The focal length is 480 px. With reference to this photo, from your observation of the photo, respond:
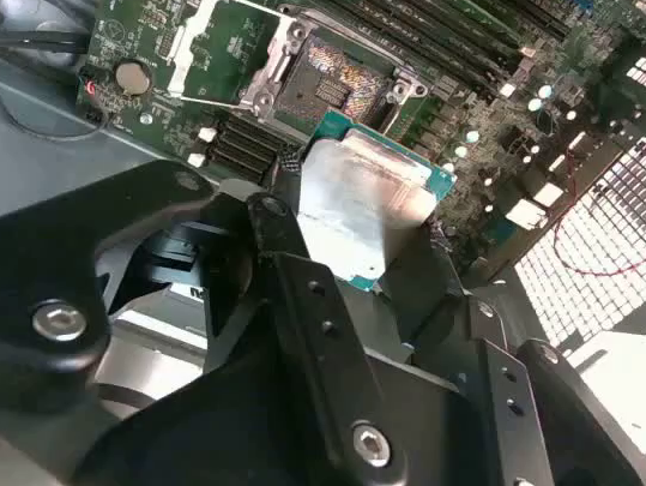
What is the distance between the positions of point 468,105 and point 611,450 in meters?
0.246

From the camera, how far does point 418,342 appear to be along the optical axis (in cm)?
12.0

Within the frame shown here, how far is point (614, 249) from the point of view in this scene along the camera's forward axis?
26.0 cm

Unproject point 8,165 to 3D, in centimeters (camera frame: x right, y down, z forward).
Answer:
(-16.6, -4.1, 24.8)

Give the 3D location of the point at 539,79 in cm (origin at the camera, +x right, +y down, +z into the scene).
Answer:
(13.3, -10.0, 28.9)

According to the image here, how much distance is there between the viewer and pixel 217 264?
0.359ft

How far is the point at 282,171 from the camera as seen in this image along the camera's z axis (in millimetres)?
137

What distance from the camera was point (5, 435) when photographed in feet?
0.173

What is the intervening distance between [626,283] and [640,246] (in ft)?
0.069

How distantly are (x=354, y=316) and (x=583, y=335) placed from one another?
0.430 feet

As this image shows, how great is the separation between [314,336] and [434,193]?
0.088 metres

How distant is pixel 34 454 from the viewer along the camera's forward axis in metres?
0.053

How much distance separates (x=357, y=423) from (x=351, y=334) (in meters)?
0.018

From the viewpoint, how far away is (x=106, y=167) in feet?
0.937

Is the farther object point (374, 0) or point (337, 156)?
point (374, 0)

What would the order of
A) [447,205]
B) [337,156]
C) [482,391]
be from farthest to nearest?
[447,205] → [337,156] → [482,391]

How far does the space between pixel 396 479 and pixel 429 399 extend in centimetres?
2.5

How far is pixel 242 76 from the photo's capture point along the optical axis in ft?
0.961

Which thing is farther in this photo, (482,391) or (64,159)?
(64,159)

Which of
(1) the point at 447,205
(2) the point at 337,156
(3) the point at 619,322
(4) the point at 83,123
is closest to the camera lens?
(2) the point at 337,156

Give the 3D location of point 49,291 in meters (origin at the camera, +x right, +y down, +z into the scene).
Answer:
(-0.037, 0.006, 0.064)

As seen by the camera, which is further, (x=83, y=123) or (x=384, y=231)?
(x=83, y=123)

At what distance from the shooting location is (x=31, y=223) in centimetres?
7.3
